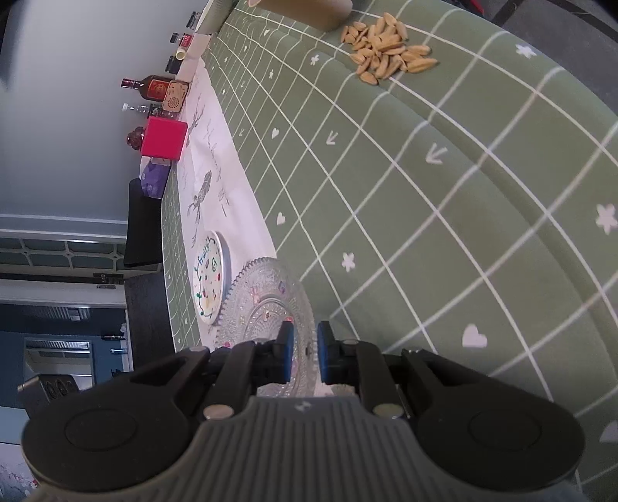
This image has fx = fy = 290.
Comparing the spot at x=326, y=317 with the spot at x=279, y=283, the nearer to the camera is the spot at x=279, y=283.
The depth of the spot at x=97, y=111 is 0.79 m.
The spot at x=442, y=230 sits 0.15 m from the camera.
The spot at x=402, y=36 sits 0.16 m from the camera.
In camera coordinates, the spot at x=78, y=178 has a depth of 0.97 m.
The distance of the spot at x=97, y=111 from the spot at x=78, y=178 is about 0.35 m.
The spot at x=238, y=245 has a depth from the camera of 0.36 m.
